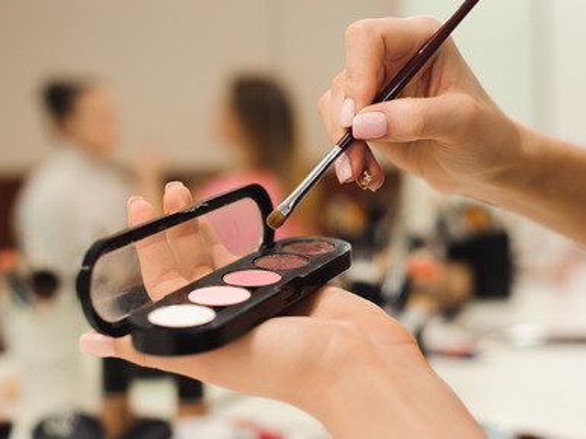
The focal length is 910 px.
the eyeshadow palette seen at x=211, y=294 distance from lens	44.6 centimeters
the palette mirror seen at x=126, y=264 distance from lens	44.2 centimeters
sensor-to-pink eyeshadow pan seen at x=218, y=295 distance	44.3 centimeters
